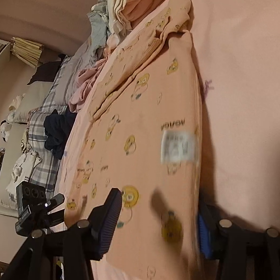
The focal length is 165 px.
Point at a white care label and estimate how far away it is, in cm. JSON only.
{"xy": [178, 147], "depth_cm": 12.7}
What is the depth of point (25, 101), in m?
1.058
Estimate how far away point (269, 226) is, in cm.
6.5
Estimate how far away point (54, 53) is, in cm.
125.7
